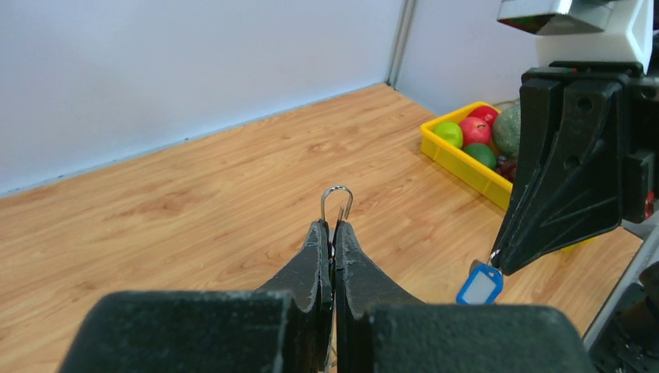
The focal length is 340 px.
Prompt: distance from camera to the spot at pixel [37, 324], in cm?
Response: I'd estimate 40 cm.

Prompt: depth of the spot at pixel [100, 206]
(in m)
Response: Close to 0.54 m.

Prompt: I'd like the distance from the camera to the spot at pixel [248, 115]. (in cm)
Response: Maybe 78 cm.

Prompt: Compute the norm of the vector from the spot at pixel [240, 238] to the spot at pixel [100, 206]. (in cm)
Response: Roughly 24 cm in a straight line.

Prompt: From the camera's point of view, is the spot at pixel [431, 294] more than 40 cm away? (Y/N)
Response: Y

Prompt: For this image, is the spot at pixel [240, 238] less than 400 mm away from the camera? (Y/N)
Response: N

